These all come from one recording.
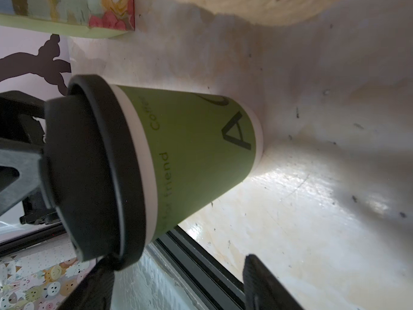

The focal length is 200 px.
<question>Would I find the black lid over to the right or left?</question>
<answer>left</answer>
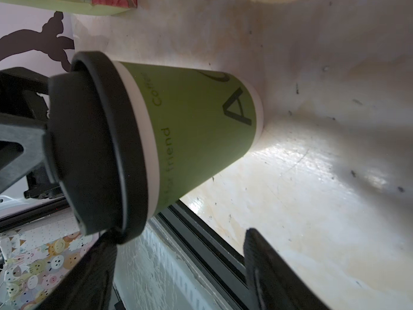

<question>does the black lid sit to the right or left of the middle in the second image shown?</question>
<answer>left</answer>
